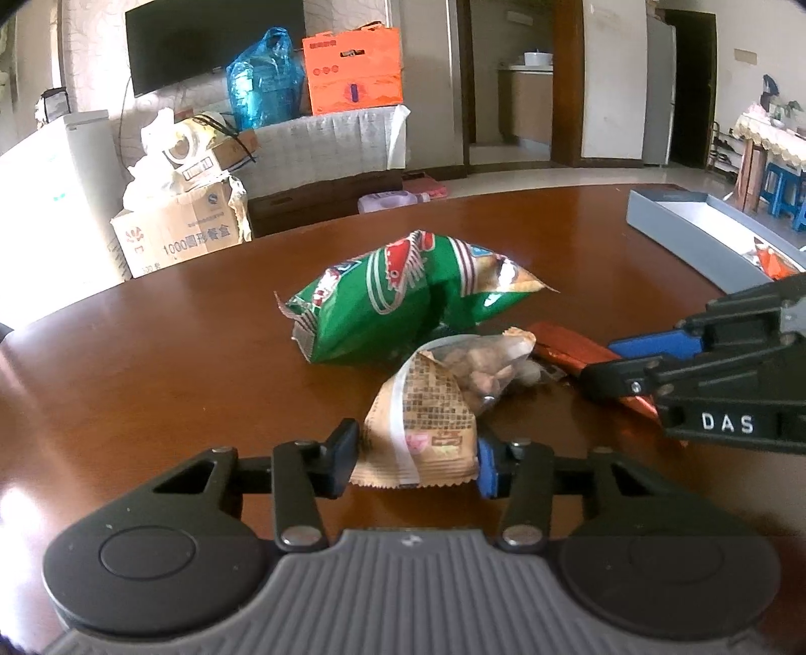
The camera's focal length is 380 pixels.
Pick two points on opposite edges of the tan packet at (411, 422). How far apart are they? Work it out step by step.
Real size ≈ 4.6 cm
Opposite edges: (410, 359), (414, 486)
Size in the image = √((414 - 410)² + (486 - 359)²) = 127 px
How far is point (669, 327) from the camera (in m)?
0.223
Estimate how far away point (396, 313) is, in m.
0.168
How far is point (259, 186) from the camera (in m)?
1.455
